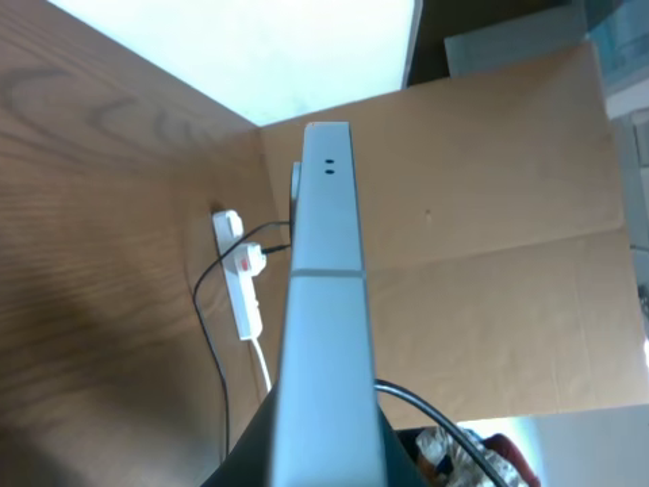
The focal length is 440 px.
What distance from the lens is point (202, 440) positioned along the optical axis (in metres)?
0.065

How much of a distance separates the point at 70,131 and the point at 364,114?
2.494ft

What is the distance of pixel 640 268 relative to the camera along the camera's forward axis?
121.99 inches

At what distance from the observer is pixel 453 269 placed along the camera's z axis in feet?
3.471

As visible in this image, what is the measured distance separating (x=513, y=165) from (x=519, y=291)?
292 mm

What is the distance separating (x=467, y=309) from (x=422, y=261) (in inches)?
6.13

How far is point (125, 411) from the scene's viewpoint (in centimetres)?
39.4

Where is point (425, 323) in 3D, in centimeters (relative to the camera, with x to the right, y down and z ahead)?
(24.7, 19.8, 108.5)

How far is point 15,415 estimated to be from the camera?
28.3 cm

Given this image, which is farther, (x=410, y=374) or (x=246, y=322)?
(x=410, y=374)

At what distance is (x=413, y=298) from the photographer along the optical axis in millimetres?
1084

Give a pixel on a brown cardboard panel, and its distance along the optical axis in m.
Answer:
(490, 242), 1.035 m

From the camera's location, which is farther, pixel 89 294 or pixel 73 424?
pixel 89 294

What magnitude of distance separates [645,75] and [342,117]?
1755mm

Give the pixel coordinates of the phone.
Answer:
[326, 257]

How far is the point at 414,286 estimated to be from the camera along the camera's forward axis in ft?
3.541

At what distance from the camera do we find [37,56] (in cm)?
36.7

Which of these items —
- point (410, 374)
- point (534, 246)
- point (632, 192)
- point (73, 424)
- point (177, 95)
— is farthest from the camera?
point (632, 192)

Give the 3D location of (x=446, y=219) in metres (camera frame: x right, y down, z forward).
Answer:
(0.289, -0.056, 1.046)
